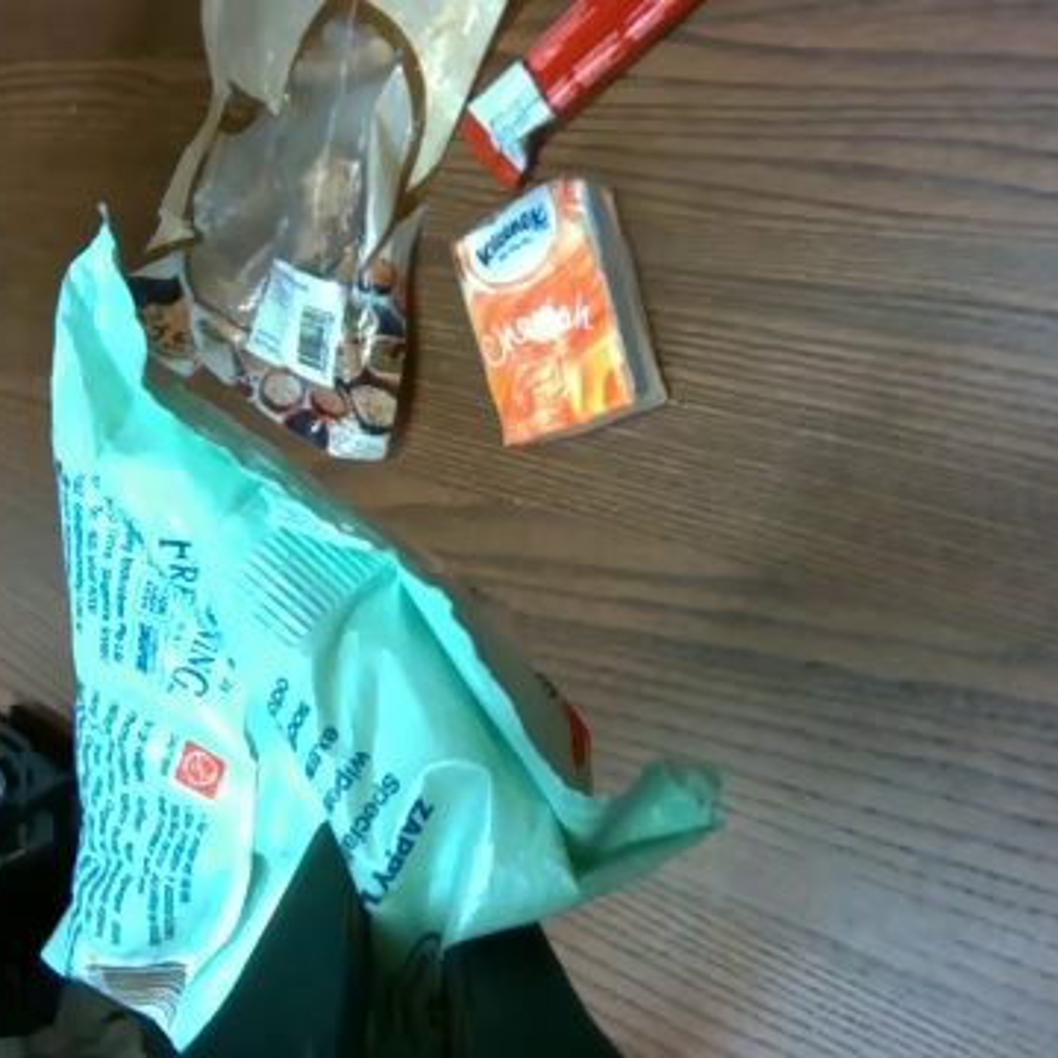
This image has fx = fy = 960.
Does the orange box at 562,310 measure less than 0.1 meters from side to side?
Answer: Yes.
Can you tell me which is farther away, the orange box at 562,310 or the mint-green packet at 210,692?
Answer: The orange box.
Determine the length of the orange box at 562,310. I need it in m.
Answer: Around 0.080 meters.
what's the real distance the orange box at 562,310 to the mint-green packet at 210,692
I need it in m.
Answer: Around 0.233 meters.
